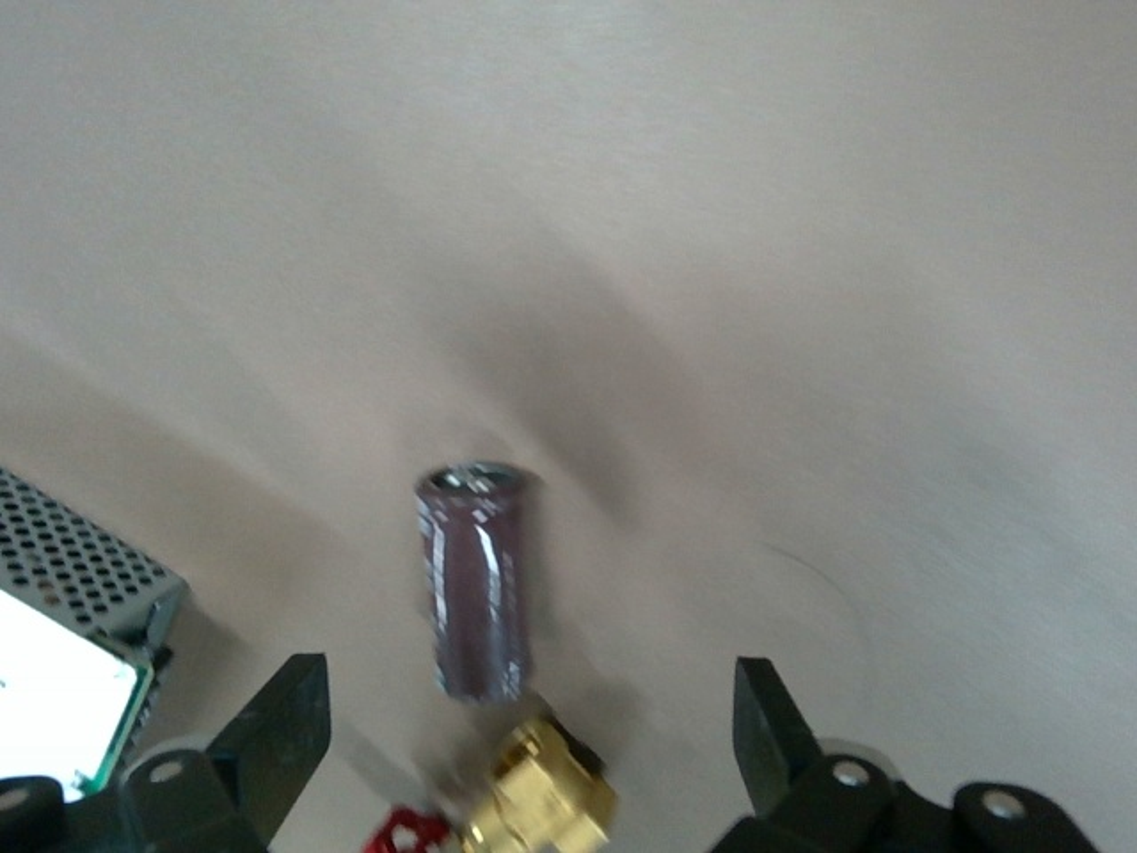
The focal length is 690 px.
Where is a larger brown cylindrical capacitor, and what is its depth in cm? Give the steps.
Pixel: (471, 505)
Opposite edges: (470, 464), (477, 701)
Size in the image = √((477 - 470)² + (701 - 464)²) = 237 px
Real size ≈ 6.5 cm
Depth = focal length × real size / size in the image = 690 × 6.5 / 237 = 18.9 cm
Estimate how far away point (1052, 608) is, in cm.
18.8
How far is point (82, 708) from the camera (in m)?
0.199
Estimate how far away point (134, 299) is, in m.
0.203
